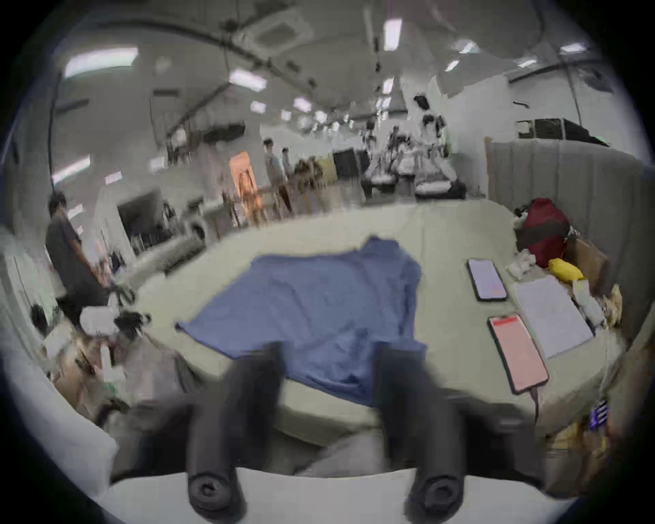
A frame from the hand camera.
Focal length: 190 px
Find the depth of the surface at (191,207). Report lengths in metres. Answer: 6.205
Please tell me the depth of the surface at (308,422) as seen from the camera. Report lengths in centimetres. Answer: 23.5
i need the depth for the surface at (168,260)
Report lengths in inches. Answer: 65.0
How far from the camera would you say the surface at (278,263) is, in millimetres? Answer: 742
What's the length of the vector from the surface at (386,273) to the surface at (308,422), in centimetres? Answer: 39.1
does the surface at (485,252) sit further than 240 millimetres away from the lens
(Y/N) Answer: Y
